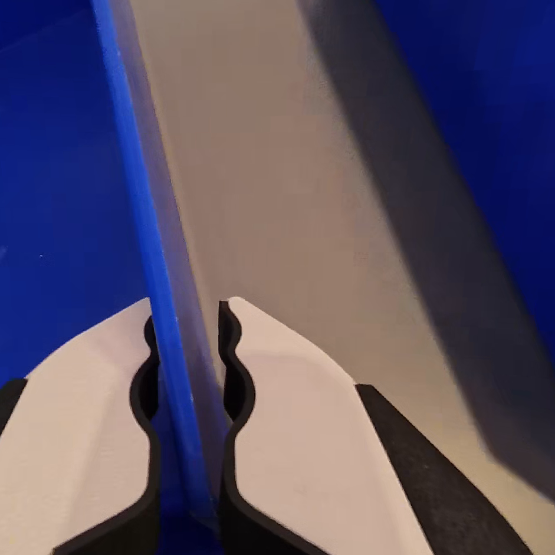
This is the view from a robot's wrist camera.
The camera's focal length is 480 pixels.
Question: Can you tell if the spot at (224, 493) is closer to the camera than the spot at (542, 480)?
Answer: Yes.

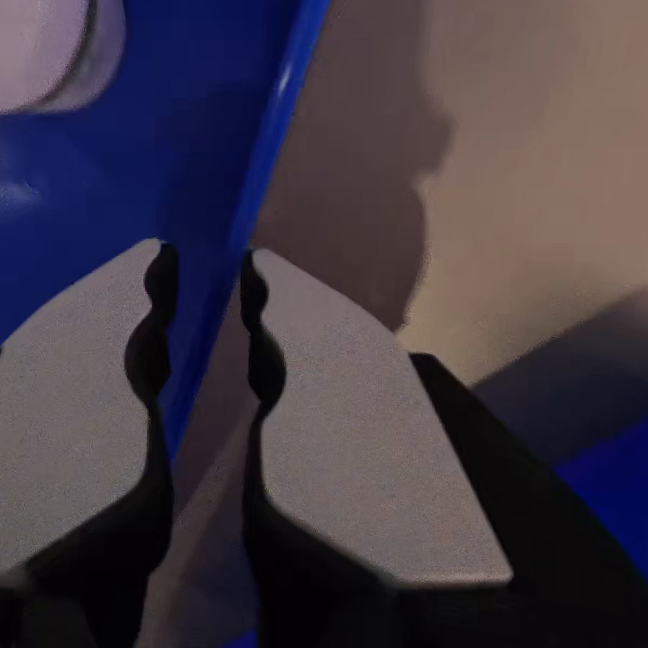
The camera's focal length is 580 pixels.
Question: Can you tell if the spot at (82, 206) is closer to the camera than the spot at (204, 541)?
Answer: Yes.

